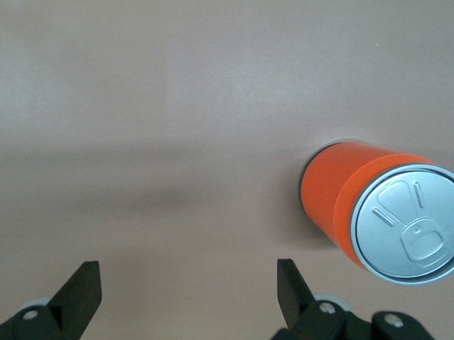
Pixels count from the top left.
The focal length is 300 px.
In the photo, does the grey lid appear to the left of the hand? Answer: No.
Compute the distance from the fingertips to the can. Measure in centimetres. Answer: 31.7 cm.
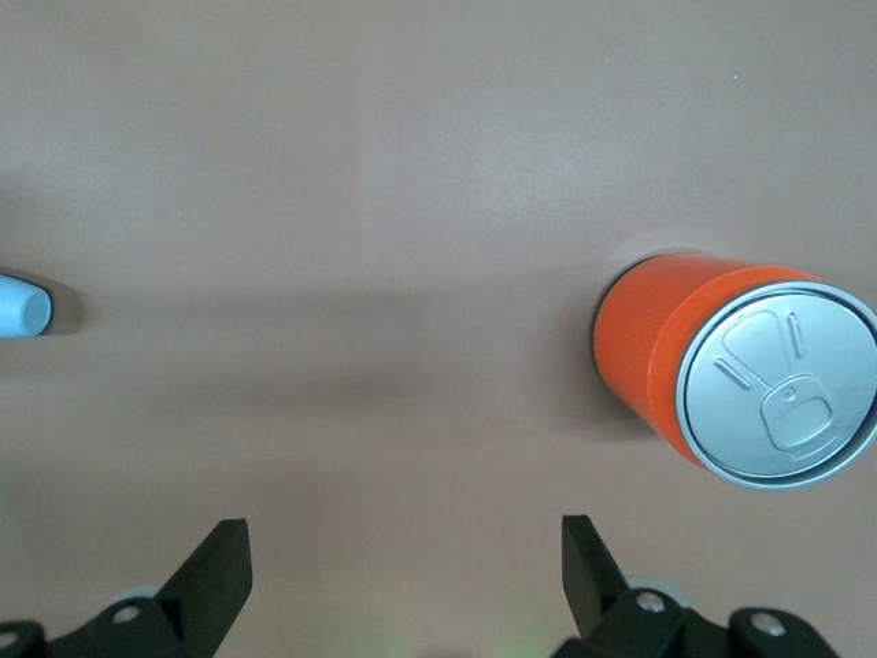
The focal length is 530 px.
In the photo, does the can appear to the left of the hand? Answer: No.
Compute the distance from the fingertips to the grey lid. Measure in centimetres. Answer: 34.7 cm.
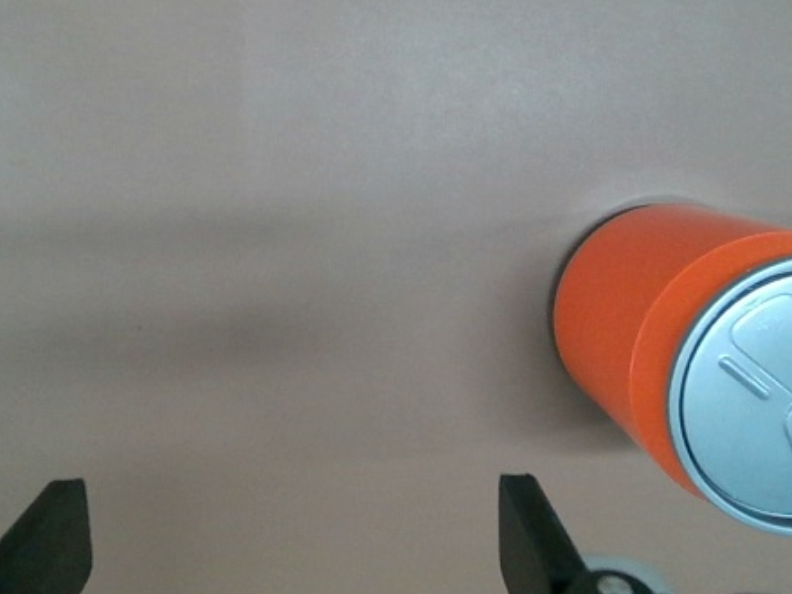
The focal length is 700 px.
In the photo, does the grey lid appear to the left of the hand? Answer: No.
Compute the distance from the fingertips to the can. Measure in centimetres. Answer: 31.8 cm.
